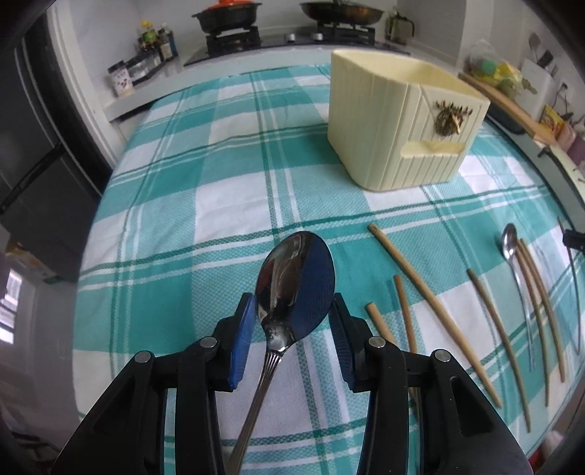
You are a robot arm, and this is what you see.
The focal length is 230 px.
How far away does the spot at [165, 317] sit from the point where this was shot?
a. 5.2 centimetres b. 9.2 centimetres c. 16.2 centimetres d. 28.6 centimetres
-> c. 16.2 centimetres
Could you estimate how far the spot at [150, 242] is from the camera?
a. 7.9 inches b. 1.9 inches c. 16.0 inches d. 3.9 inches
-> a. 7.9 inches
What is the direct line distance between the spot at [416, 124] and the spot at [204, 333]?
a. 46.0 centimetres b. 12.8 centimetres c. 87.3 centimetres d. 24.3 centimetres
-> d. 24.3 centimetres
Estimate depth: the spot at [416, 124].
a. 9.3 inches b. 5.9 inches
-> b. 5.9 inches
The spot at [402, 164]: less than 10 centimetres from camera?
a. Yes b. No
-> b. No
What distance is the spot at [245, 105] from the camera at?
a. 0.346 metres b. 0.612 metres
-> a. 0.346 metres
